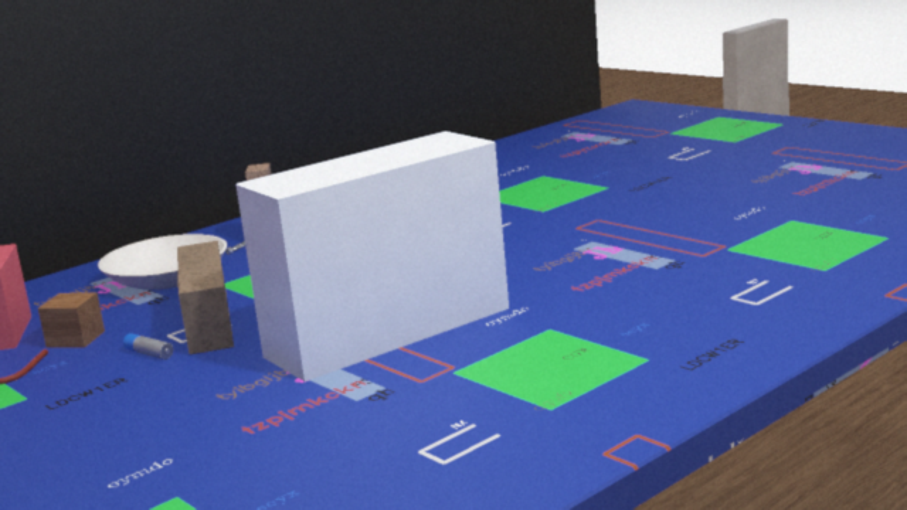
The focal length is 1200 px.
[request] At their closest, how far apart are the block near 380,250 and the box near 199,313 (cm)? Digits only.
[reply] 4
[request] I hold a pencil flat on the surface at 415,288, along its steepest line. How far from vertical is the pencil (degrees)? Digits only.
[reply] 0
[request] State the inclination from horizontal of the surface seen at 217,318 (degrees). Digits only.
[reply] 90
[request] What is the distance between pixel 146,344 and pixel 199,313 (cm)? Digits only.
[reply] 5
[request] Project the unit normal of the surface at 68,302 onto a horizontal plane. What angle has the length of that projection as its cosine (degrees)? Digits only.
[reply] 88
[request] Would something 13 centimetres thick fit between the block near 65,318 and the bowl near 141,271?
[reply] no
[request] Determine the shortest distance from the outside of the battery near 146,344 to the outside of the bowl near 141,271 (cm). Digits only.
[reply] 12
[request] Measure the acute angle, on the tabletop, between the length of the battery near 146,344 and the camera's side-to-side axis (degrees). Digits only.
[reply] 38
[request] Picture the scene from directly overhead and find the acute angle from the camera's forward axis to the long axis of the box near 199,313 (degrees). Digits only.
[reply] 11
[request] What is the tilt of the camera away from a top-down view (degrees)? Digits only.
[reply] 72
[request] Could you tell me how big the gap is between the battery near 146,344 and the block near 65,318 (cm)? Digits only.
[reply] 4
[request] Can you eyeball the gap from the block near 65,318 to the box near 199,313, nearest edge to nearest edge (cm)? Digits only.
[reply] 7
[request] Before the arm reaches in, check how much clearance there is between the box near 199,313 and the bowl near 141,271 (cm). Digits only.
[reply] 2
